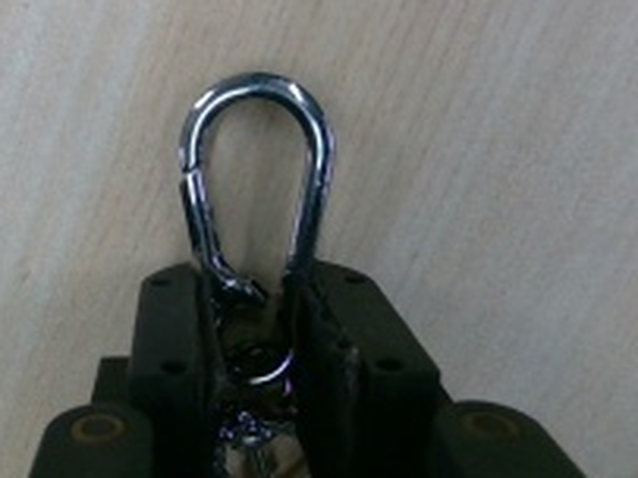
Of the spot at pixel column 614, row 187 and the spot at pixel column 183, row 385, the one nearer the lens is the spot at pixel column 183, row 385.
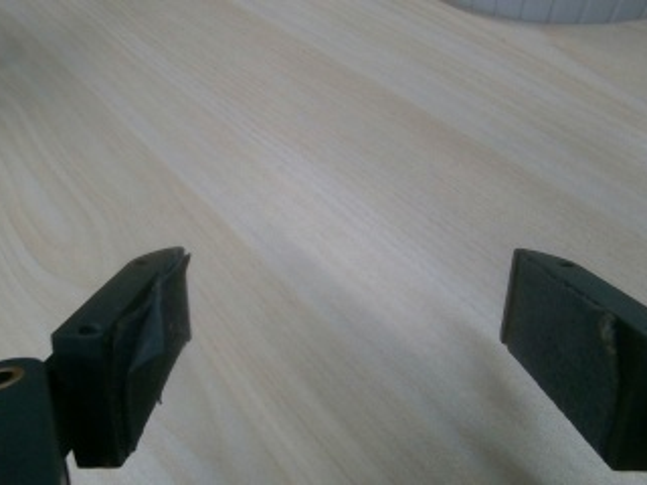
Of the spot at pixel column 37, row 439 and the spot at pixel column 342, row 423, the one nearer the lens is the spot at pixel column 37, row 439.
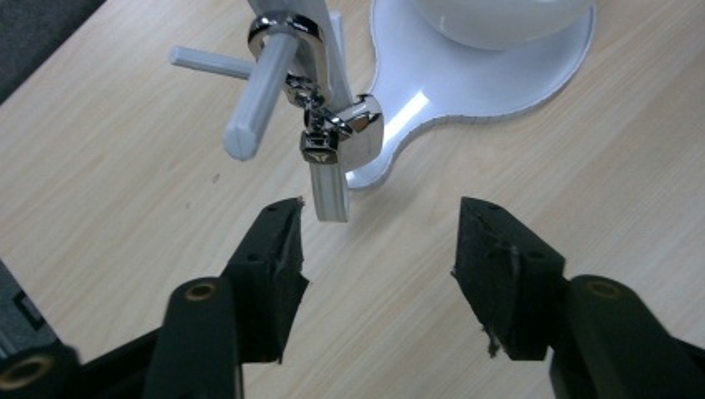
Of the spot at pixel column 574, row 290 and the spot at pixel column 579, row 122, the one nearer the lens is the spot at pixel column 574, row 290.
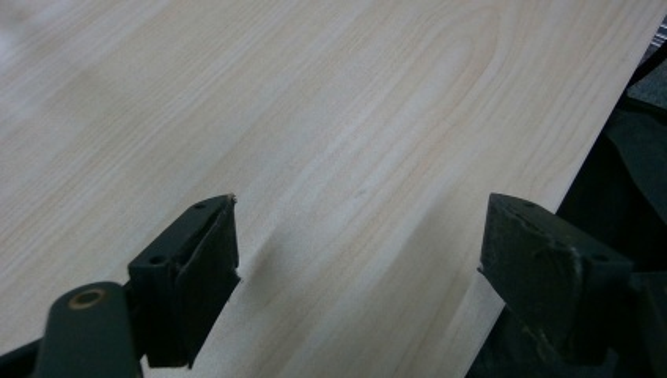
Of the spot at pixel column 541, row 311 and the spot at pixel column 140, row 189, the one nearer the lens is the spot at pixel column 541, row 311.
